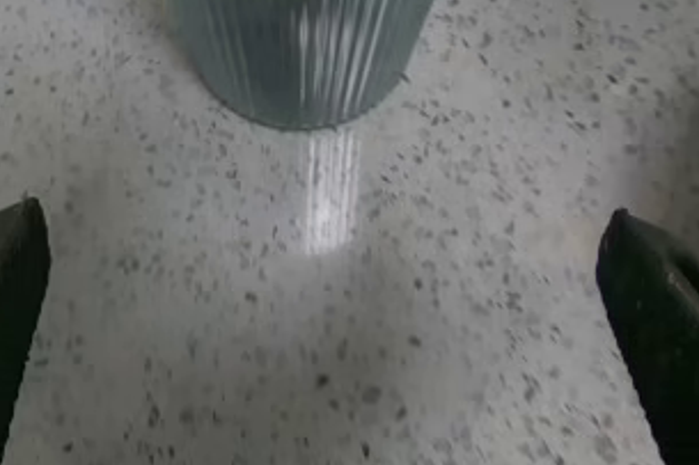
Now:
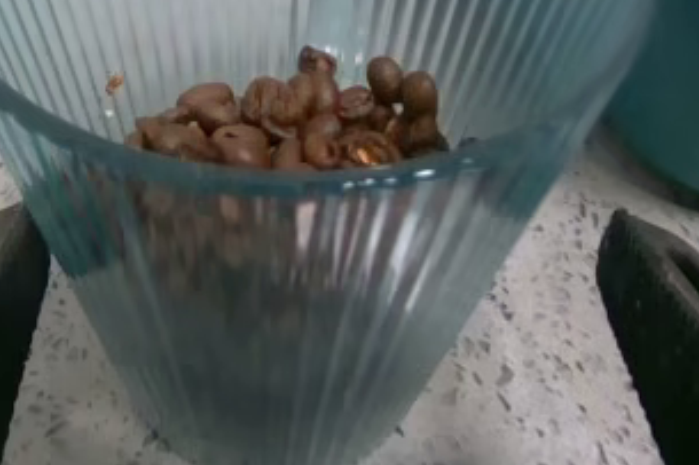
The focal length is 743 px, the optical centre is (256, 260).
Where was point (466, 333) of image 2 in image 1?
[455, 9]
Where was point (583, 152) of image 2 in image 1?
out of view
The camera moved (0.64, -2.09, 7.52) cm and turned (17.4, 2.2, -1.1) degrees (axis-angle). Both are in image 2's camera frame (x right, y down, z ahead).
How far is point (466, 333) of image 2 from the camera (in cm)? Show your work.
Match in image 1: (455, 9)
Lens distortion: small
Corrected for the turn = (455, 9) rotated by (-17.4, -2.2, 1.1) degrees = (418, 248)
Disparity in y = 248 - 333 = -85 px
Pixels from centre = 248 - 260 = -12 px
Depth = (focal length * move down - pixels from centre * move ahead) / disparity = (743 * (-2.09) - (-12) * 7.52) / (-85) = (-1552.87 - (-90.24)) / (-85) = -1462.63 / (-85) = 17.2 cm
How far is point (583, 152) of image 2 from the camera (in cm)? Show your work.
Match in image 1: out of view, so can't triangulate
Estimated depth: about 20.6 cm
